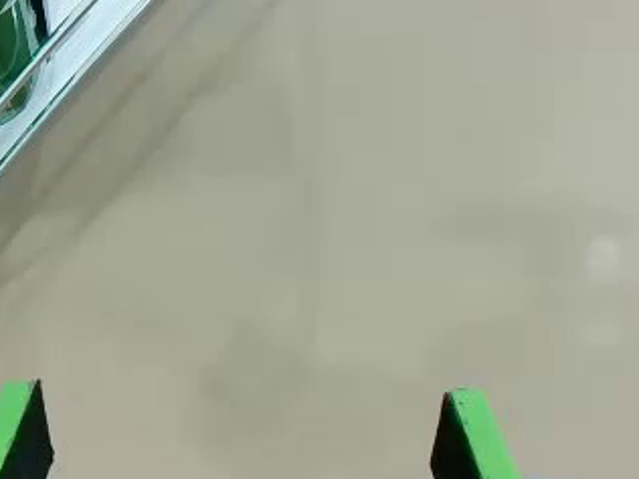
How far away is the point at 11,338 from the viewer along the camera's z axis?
24.1 centimetres

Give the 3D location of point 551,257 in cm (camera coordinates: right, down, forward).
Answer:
(9.9, 0.8, 30.0)

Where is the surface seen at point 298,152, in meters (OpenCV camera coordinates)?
(-0.008, -0.033, 0.275)

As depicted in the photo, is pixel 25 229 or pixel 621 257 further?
pixel 621 257

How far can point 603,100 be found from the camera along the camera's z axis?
0.317 metres

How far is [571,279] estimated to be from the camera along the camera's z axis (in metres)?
0.302

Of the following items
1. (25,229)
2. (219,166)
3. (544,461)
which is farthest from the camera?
(544,461)

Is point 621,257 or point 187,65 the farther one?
point 621,257

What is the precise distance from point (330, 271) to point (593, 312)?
0.399 feet

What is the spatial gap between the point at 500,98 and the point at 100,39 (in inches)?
6.56

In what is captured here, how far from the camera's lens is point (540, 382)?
294 millimetres

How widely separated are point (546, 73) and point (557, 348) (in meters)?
0.120

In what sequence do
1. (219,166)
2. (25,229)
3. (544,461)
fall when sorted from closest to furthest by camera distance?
(25,229) → (219,166) → (544,461)

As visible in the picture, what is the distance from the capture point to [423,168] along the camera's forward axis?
0.946 feet

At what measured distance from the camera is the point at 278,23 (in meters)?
0.278

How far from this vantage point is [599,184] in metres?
0.311

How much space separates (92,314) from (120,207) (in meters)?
0.040

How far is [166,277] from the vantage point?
0.846ft

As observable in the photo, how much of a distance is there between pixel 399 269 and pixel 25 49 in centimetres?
15.9

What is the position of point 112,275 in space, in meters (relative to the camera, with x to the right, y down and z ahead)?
(-0.074, 0.013, 0.253)

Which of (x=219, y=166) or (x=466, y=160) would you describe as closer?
(x=219, y=166)

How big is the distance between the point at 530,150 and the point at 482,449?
206mm

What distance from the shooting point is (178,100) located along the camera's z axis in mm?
265
